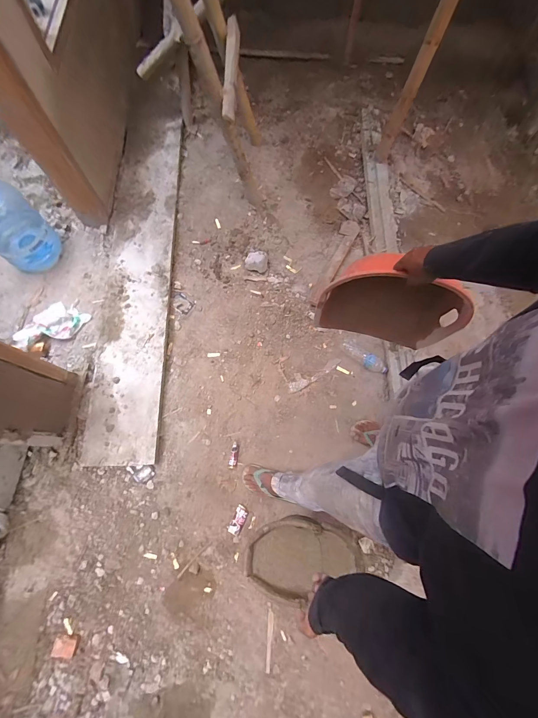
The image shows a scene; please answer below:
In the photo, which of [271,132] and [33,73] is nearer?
[33,73]

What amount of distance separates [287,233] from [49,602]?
1873 mm

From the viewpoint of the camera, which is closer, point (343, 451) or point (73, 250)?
point (343, 451)

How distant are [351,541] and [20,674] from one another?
126.3cm

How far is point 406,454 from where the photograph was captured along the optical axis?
394mm

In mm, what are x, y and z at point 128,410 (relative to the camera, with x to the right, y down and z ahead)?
(-600, 218, 1361)

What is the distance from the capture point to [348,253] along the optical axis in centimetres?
164.5

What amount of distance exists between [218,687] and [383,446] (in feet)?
4.19

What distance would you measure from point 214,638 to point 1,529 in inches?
36.05

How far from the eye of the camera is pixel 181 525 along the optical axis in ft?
4.24

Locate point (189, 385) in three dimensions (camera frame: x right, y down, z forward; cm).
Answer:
(-35.9, 11.9, 145.2)

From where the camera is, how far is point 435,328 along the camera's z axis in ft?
3.34

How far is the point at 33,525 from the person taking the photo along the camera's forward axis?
126.5cm

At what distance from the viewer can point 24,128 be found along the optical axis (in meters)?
1.19

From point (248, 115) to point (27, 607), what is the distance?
250.5cm

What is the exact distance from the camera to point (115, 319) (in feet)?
4.87

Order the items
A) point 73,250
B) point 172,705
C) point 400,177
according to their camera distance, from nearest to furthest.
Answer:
point 172,705 → point 73,250 → point 400,177

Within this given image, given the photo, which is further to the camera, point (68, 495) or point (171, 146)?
point (171, 146)

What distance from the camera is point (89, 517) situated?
1295 mm

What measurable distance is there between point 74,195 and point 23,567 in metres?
1.55

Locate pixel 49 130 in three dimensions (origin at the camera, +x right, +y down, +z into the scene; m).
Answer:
(-0.833, -0.868, 1.215)

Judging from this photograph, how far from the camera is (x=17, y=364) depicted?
42.10 inches

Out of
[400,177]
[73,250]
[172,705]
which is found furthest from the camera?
[400,177]
